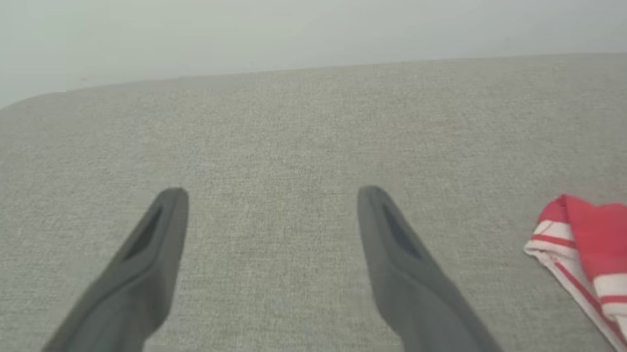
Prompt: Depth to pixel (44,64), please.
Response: About 0.669 m

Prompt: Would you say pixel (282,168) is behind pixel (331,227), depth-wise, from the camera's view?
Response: Yep

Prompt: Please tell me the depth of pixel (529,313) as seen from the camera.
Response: About 0.196 m

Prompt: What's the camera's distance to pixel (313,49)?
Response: About 0.637 m

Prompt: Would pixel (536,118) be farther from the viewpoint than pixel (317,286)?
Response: Yep

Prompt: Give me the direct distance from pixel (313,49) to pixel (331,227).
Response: About 0.449 m

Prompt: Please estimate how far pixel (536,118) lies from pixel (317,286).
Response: About 0.213 m

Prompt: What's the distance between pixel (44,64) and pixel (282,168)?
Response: About 0.587 m

